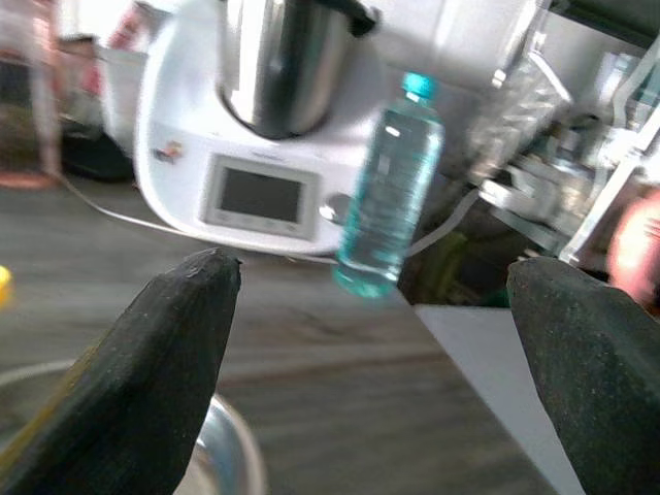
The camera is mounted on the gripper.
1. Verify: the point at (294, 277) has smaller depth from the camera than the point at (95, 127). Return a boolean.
true
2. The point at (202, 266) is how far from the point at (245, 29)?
439 millimeters
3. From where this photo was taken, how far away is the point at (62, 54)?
502 millimeters
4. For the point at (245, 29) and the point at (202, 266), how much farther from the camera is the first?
367 millimeters
